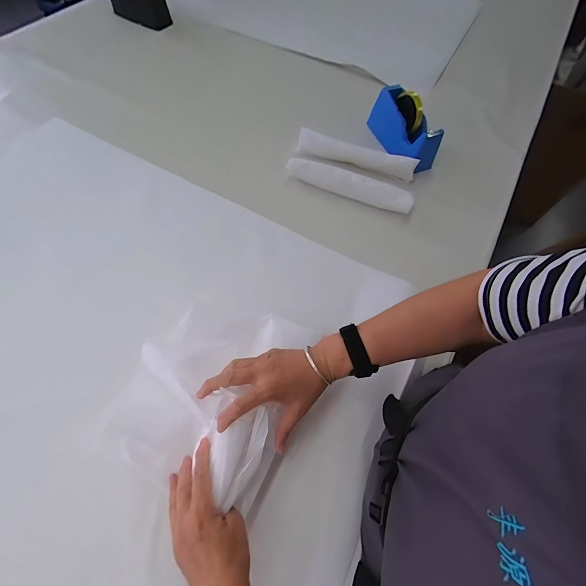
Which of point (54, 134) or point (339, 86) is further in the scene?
point (339, 86)

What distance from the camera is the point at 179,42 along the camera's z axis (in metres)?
1.08

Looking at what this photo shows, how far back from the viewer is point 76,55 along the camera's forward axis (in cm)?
103.2

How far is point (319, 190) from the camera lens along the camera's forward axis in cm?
72.1

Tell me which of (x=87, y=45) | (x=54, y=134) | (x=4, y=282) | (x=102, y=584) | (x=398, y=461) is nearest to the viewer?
(x=398, y=461)

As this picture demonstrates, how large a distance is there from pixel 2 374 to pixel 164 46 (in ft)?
3.77

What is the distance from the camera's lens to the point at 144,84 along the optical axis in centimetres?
117.0

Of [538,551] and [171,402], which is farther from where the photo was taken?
[171,402]

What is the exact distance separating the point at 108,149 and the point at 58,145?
119mm

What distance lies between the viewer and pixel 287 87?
1.20 meters

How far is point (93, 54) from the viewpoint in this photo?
106.0 cm

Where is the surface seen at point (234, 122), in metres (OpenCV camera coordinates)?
(-0.253, -0.739, 1.339)

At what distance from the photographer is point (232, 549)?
1.076 feet

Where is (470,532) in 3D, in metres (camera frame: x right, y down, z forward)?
(0.111, 0.150, 0.194)

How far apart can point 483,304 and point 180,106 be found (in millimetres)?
1356

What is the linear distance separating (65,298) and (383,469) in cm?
61.9

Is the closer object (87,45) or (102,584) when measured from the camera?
(102,584)

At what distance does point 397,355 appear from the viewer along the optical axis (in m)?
0.39

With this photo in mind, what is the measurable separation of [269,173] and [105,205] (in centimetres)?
36.6

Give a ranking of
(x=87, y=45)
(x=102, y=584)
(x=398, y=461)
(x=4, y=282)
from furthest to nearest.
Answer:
(x=87, y=45) > (x=4, y=282) > (x=102, y=584) > (x=398, y=461)

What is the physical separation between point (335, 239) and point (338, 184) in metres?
0.12

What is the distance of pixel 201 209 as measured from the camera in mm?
661

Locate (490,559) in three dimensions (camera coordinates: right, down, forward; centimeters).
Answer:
(11.3, 15.3, 17.7)
